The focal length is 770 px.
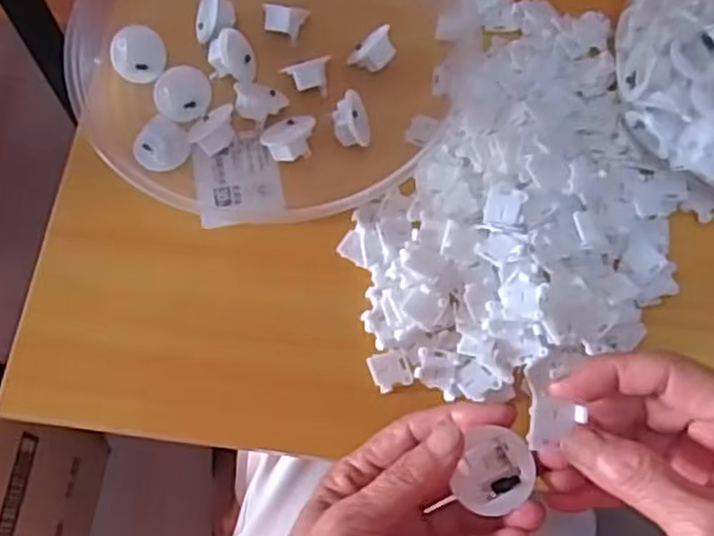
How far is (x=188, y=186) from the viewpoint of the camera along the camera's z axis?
453 mm

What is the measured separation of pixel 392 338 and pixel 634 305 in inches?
5.22

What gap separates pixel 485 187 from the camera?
1.412 feet

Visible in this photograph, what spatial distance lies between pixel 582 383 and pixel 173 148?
0.277 meters

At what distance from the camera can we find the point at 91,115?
1.444ft

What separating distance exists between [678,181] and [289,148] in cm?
22.6

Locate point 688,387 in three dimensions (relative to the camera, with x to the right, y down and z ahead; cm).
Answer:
(11.7, 4.2, 27.2)

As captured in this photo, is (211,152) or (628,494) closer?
(628,494)

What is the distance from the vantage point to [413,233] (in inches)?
16.98

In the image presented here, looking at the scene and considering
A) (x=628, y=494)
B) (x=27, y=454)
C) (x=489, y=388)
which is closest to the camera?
(x=628, y=494)

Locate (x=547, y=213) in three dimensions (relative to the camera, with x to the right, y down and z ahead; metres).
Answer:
(0.105, -0.030, 0.424)

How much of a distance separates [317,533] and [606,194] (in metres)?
0.260

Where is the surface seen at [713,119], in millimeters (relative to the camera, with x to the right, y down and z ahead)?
(190, -79, 412)

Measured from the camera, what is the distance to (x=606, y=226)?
1.415 ft

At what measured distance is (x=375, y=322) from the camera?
0.420 metres

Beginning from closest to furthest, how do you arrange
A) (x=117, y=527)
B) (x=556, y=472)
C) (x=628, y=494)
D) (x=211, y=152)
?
(x=628, y=494) < (x=556, y=472) < (x=211, y=152) < (x=117, y=527)

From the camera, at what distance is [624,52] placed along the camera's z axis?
45.1 centimetres

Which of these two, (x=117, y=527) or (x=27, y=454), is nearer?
(x=27, y=454)

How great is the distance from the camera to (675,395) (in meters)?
0.274

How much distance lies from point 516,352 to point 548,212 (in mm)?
80

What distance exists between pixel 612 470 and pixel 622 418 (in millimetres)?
29

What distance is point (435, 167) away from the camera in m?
0.449

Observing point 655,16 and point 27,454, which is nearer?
point 655,16
